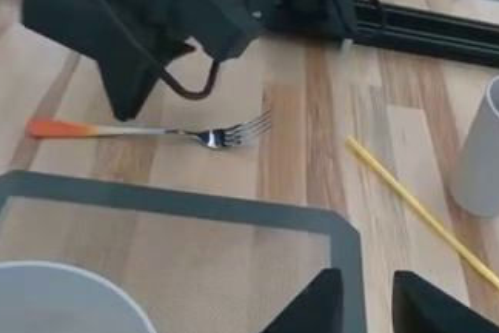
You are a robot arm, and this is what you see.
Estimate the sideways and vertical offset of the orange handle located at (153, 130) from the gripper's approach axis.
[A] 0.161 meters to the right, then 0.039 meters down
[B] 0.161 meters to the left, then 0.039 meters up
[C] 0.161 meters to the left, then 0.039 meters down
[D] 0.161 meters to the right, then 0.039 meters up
[C]
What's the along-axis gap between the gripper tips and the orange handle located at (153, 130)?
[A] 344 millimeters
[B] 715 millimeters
[A]
